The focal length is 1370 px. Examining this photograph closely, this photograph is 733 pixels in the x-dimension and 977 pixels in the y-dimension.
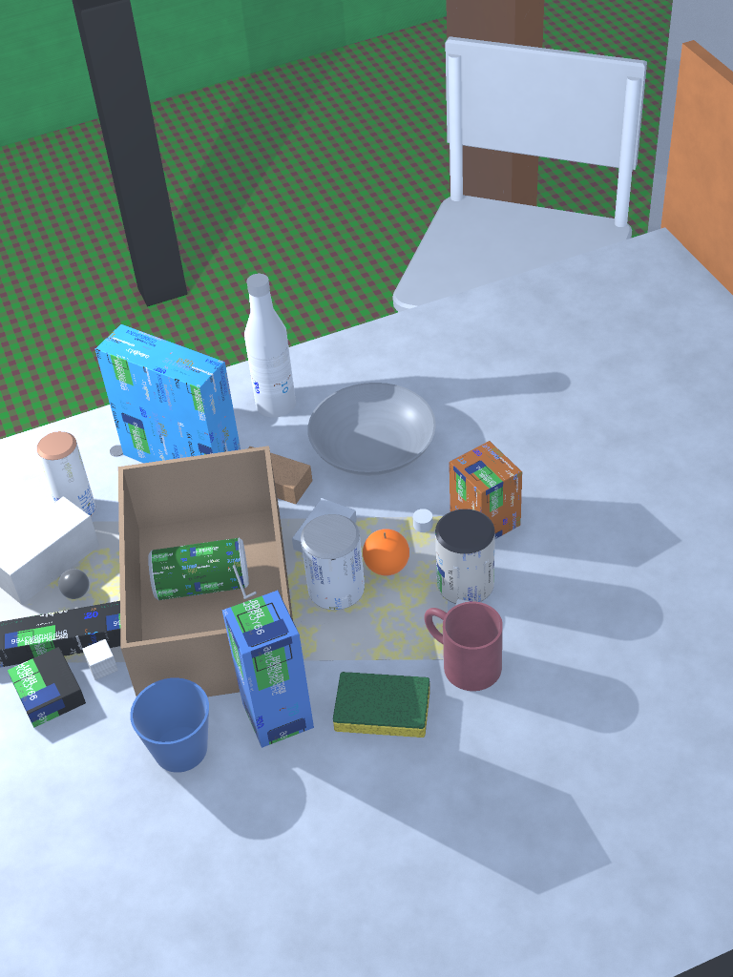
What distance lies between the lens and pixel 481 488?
69.13 inches

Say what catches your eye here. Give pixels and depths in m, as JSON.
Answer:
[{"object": "bowl", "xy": [371, 428], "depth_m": 1.988}]

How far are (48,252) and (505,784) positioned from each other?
8.913 ft

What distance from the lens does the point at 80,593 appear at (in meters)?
1.788

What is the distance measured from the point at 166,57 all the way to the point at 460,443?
2782 millimetres

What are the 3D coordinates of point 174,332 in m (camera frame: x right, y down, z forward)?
(-0.504, -0.409, 3.594)

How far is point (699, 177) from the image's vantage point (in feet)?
6.993

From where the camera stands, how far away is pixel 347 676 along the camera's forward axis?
166.4 centimetres

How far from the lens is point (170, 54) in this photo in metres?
4.306

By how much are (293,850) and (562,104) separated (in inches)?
73.84

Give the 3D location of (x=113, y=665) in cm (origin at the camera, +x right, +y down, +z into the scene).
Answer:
(-31.6, 22.1, 171.1)

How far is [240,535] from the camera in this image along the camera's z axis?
1.862 m

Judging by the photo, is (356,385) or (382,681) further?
(356,385)

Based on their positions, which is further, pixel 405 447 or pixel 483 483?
pixel 405 447

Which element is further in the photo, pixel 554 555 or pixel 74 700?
pixel 554 555

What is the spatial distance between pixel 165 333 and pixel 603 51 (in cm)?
184.7

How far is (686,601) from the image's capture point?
174.4 centimetres

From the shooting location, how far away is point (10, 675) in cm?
169.0
